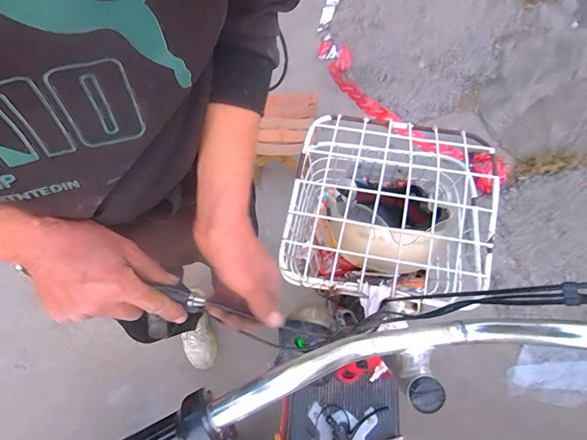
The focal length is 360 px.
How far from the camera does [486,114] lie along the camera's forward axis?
1.591m

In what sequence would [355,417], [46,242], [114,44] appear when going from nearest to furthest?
[114,44] < [46,242] < [355,417]

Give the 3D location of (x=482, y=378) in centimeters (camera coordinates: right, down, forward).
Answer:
(65.4, 54.7, 122.9)

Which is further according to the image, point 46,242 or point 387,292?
point 387,292

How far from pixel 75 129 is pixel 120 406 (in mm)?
1183

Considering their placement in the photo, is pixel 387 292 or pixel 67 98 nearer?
pixel 67 98

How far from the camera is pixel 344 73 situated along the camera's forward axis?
1.619 m

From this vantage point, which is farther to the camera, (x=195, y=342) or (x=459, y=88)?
(x=459, y=88)

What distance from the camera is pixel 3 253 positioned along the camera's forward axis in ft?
1.014

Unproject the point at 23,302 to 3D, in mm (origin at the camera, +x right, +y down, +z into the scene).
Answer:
(-972, 299, 1284)

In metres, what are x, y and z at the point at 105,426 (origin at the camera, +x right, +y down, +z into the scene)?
(-0.588, 0.646, 1.113)

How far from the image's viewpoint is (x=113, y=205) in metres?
0.327

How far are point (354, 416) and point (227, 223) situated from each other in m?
0.734

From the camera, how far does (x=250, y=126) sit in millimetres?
364

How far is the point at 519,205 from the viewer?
142.2cm

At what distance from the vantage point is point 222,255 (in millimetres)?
345

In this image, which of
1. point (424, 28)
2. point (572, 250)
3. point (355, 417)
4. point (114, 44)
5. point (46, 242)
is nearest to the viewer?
point (114, 44)

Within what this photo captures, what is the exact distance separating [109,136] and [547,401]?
4.844ft

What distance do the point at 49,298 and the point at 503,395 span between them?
1.373m

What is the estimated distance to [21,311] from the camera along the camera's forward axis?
127.3 centimetres

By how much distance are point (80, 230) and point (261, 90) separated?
21.5cm

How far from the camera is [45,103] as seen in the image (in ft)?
0.713

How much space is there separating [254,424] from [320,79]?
4.609 feet
